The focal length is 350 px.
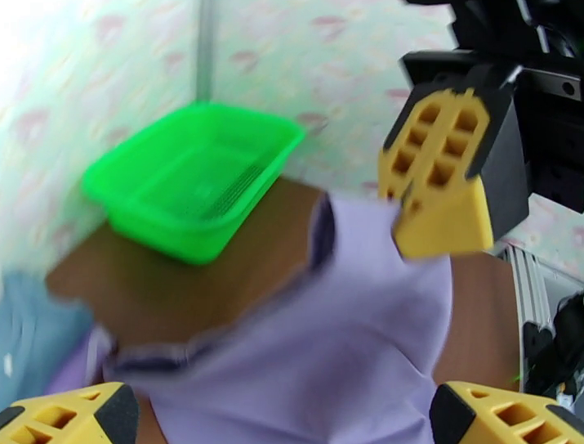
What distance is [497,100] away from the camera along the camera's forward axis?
0.103 metres

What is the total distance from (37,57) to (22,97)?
5.6 cm

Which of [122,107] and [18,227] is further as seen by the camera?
[122,107]

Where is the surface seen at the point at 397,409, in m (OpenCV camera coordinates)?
(0.116, 0.202, 0.320)

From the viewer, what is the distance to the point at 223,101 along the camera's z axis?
0.701 meters

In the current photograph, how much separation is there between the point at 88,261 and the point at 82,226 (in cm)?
9.0

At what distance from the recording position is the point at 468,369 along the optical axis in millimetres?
381

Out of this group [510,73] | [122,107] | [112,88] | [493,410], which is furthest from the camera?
[122,107]

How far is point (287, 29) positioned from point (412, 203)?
1.905ft

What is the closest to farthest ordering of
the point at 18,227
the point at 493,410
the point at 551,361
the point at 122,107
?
the point at 493,410 → the point at 551,361 → the point at 18,227 → the point at 122,107

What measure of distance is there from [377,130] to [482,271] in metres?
0.325

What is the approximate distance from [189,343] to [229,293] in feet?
0.296

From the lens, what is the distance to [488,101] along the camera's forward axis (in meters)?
0.106

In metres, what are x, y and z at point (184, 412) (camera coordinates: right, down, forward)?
(-0.111, 0.194, 0.300)

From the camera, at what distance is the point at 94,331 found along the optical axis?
324 mm

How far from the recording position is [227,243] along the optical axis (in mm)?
501

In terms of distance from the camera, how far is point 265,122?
0.647 metres

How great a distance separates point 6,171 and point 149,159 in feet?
0.909

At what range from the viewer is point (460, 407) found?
0.069m

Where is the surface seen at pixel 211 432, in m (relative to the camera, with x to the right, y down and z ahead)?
(-0.080, 0.209, 0.289)

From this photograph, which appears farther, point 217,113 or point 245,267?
point 217,113

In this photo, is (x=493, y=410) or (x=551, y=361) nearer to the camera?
(x=493, y=410)

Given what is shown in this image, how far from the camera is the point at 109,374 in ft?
0.951
